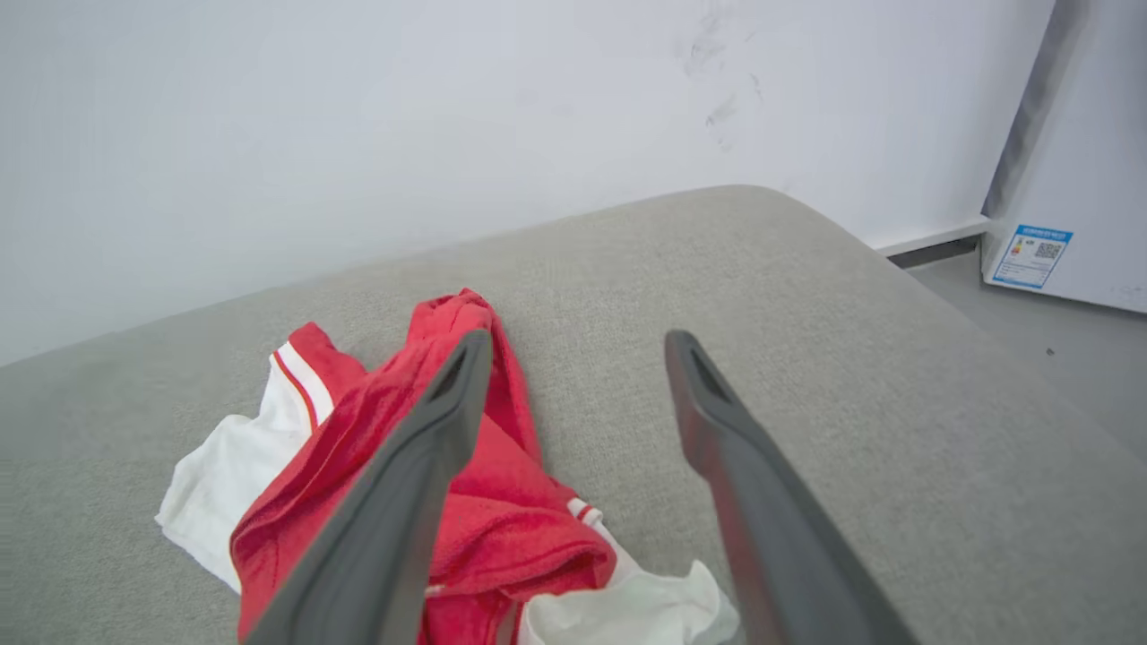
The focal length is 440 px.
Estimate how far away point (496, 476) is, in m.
0.178
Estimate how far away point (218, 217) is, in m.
0.586
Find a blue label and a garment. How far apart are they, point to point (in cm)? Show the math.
Blue label: pixel (1030, 254), depth ≈ 69.0 cm
Garment: pixel (503, 528), depth ≈ 15.5 cm
Difference across the image ≈ 81.2 cm
Depth difference = 69.0 - 15.5 = 53.5 cm
Total distance = √(difference across the image² + depth difference²) = √(81.2² + 53.5²) = 97.2 cm
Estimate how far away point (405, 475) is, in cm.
7.0
